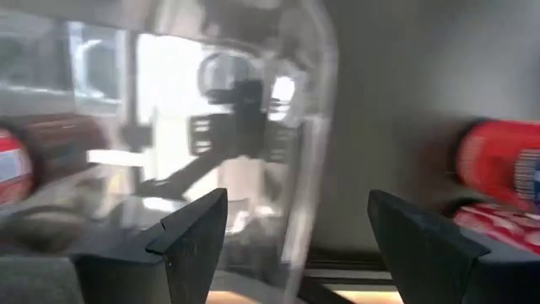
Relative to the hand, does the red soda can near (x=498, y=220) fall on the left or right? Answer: right
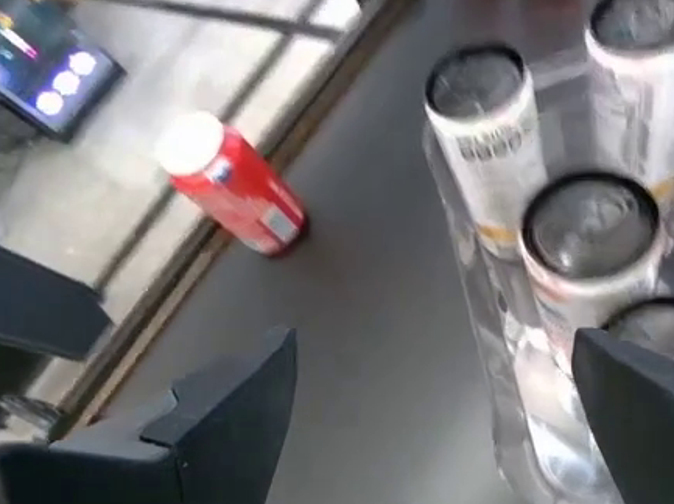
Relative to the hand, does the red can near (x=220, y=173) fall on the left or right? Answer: left
